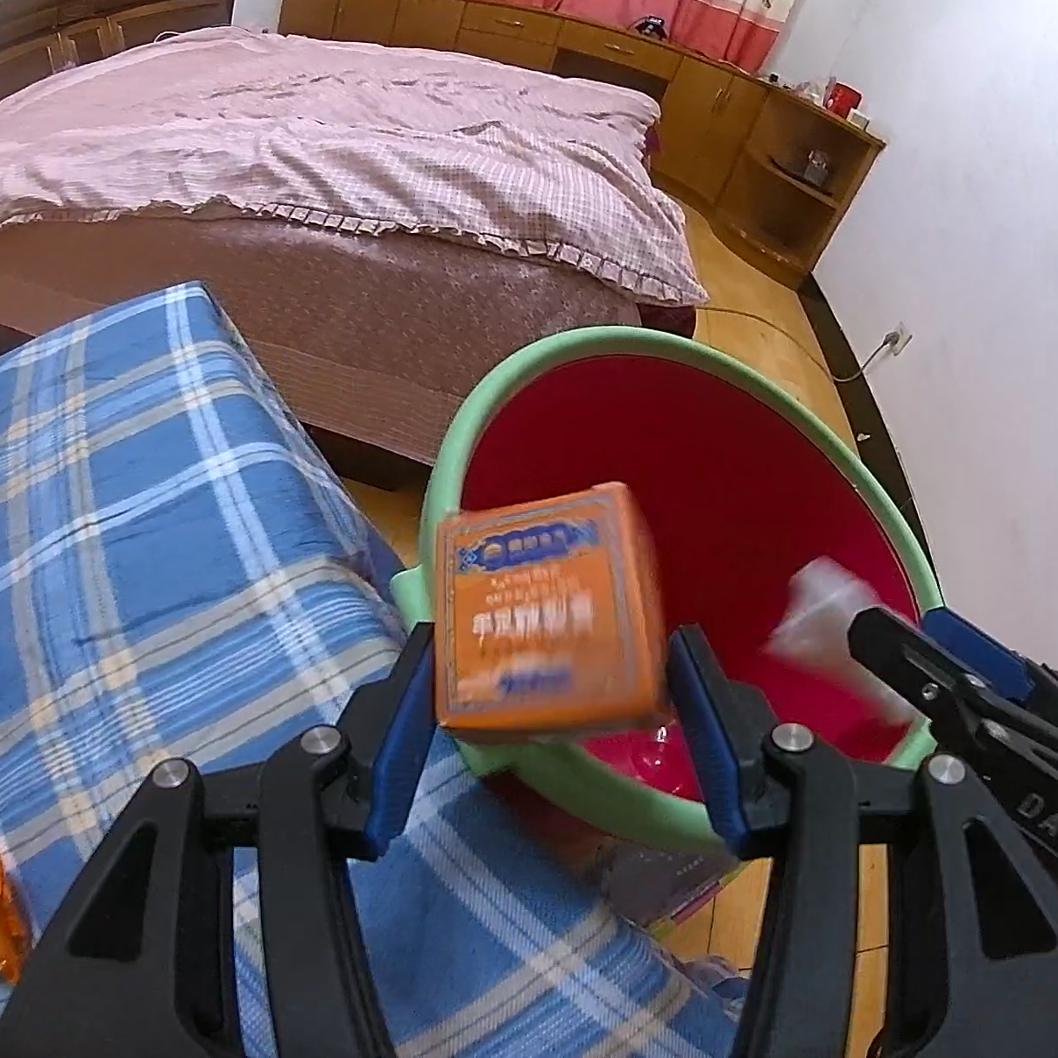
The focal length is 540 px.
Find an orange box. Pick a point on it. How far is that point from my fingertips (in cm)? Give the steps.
Where the fingertips would meet: pixel (563, 639), depth ~ 13.1 cm
Orange box: pixel (548, 609), depth ~ 10.0 cm
Ahead = object depth - fingertip depth = 10.0 - 13.1 = -3.1 cm
Right of the fingertips ~ -0.3 cm
Down from the fingertips ~ -1.4 cm
Distance = sqrt(ahead**2 + right**2 + down**2) = sqrt((-3.1)**2 + (-0.3)**2 + (-1.4)**2) = 3.4 cm
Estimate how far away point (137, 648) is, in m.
0.14
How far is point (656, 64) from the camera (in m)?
2.01
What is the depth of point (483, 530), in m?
0.11
